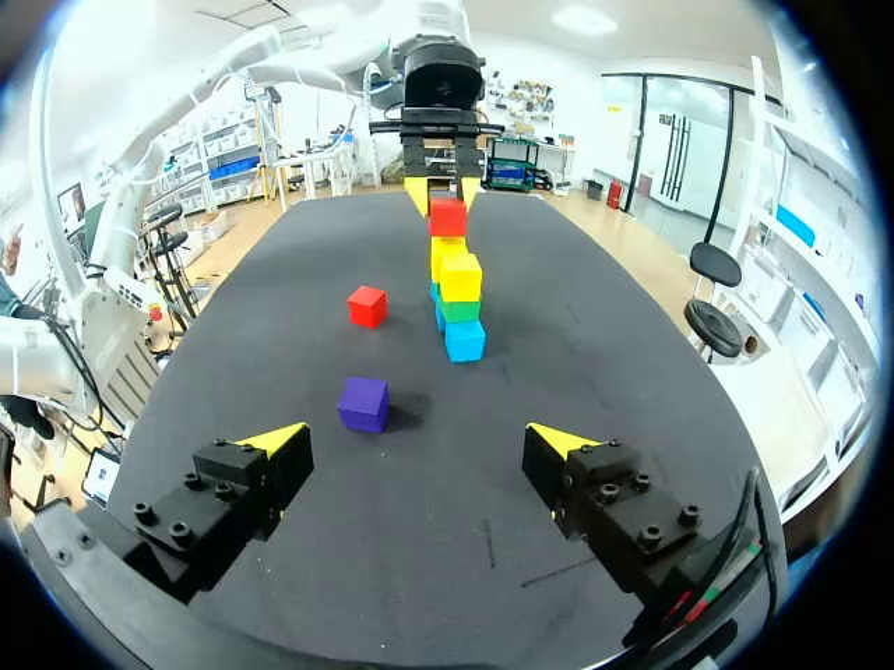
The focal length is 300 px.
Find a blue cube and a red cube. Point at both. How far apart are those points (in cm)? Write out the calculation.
Blue cube: pixel (467, 335), depth ≈ 25.6 cm
Red cube: pixel (368, 303), depth ≈ 29.0 cm
Gap in the image plane ≈ 9.9 cm
Depth gap = 29.0 - 25.6 = 3.4 cm
Total distance = √(gap in the image plane² + depth gap²) = √(9.9² + 3.4²) = 10.5 cm
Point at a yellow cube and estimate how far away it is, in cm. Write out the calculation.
Position in the image: (461, 271)
Edge pixels: (461, 254), (461, 302)
Size in the image = 302 - 254 = 48 px
True size ≈ 3.9 cm
Distance from the camera = focal length · true size / size in the image = 300 · 3.9 / 48 = 24.4 cm
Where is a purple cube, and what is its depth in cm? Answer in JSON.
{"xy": [365, 398], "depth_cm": 20.2}
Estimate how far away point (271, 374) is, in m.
0.252
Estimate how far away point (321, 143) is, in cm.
222.9
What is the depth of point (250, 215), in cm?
305.2
